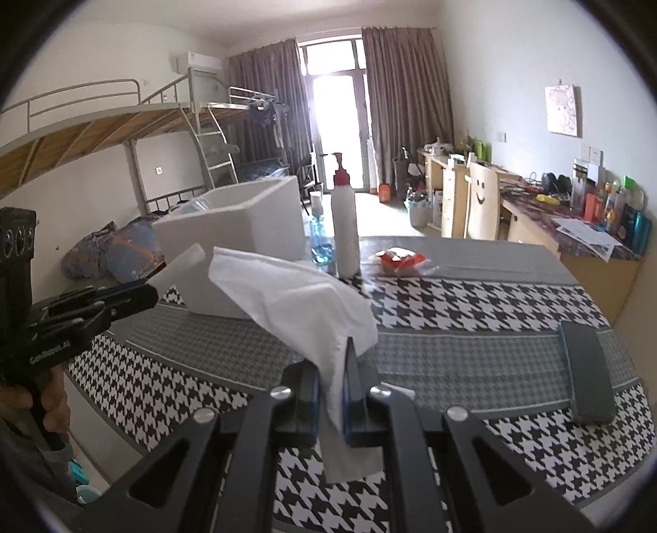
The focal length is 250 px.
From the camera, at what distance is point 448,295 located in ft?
1.10

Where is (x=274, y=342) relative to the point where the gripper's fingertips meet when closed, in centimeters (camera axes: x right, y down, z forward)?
(-6.8, 4.1, 16.9)

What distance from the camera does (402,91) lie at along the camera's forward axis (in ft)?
8.72

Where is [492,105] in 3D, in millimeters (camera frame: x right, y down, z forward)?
(1441, -1535, 1465)

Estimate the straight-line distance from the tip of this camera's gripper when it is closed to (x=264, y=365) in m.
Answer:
0.17

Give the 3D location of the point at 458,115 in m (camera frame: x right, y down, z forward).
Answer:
(1.666, -2.121, 2.420)

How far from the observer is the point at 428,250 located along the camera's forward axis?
1.486 ft

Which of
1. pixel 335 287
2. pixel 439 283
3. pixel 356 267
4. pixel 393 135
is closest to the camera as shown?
pixel 335 287

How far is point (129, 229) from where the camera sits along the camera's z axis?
111.3 cm

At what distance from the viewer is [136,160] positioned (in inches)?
70.91

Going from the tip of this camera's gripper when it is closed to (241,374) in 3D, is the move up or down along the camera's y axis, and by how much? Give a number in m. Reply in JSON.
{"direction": "down", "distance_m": 0.070}

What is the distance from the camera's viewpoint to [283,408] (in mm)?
69

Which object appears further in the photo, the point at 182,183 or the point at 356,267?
the point at 182,183

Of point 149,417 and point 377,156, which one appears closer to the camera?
point 149,417

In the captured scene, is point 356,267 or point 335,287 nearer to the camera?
point 335,287

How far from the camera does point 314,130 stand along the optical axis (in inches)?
129.49

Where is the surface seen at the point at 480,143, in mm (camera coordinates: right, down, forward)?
(1440, -1303, 1826)

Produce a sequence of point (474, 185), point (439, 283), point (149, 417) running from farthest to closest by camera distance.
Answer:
point (474, 185)
point (439, 283)
point (149, 417)

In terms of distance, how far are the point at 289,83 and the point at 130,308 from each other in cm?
399.0

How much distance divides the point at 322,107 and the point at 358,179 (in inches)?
50.78

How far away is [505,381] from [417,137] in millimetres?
3660

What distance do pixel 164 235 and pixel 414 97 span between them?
3.73 m

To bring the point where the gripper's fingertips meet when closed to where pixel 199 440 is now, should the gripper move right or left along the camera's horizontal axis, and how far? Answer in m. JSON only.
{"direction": "left", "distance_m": 0.036}

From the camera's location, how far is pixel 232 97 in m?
1.97

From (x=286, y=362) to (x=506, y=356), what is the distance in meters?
0.25

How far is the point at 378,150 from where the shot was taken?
319.2cm

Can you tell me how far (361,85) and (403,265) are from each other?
3779 mm
